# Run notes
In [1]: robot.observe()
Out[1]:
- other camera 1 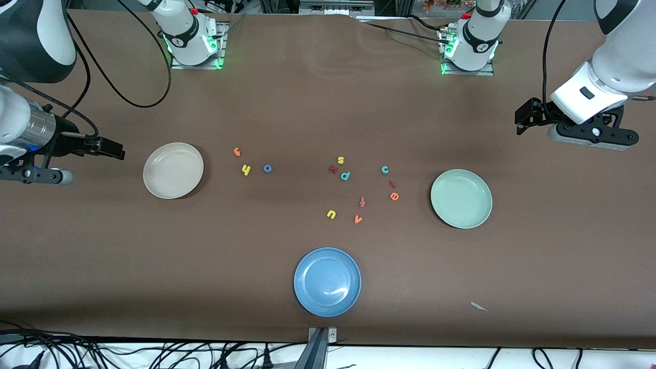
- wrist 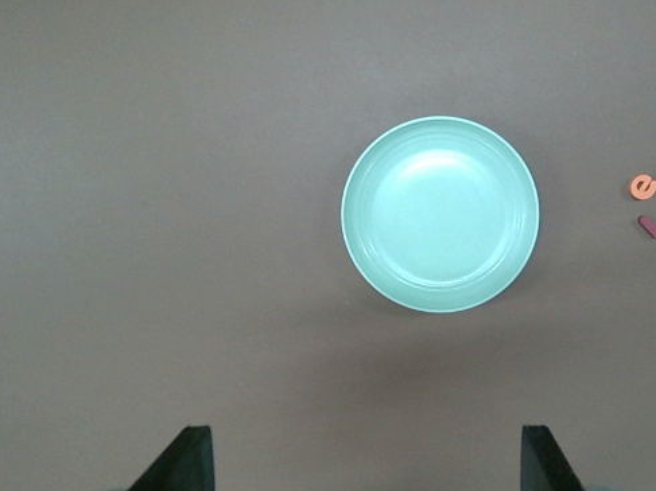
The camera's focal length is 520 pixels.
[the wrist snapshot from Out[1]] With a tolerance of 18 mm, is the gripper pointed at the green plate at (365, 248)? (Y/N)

N

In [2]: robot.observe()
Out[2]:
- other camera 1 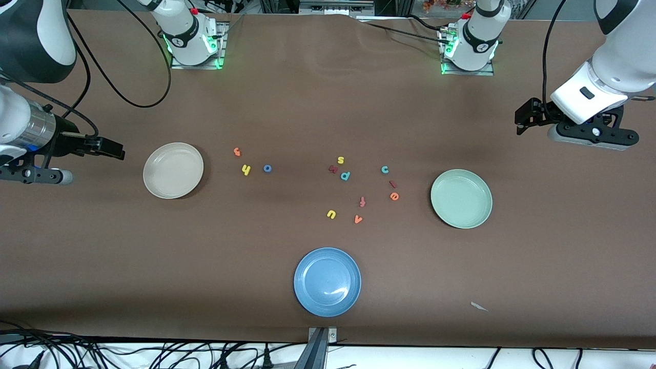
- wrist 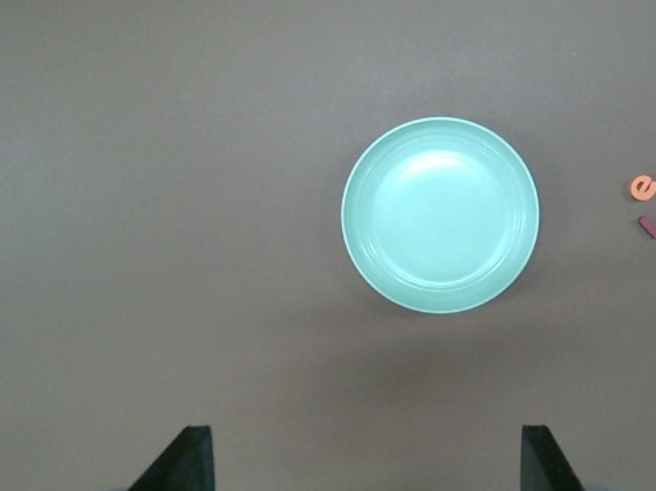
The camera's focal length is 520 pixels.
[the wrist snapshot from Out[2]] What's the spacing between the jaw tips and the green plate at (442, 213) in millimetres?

388

